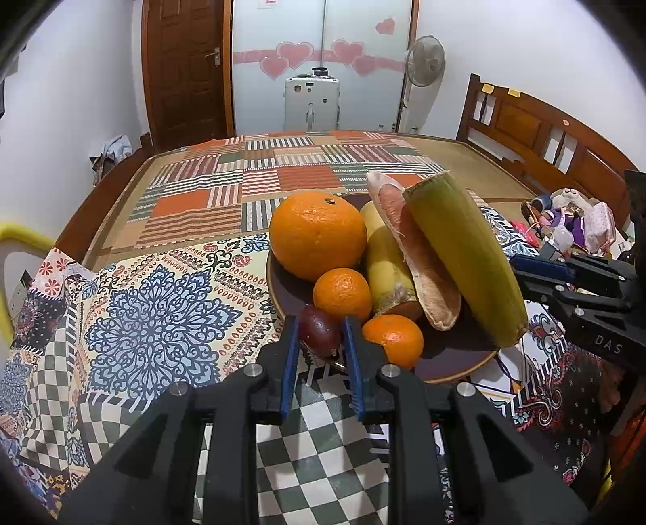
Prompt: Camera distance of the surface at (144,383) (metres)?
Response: About 0.119 m

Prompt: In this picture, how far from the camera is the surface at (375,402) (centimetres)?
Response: About 6.7 cm

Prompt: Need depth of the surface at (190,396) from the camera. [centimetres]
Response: About 6.1 cm

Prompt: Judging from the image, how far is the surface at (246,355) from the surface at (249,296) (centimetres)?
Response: About 4.9 cm

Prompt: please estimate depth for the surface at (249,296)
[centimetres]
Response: About 18.2 cm

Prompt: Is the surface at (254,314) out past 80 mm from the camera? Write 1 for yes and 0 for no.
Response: 1

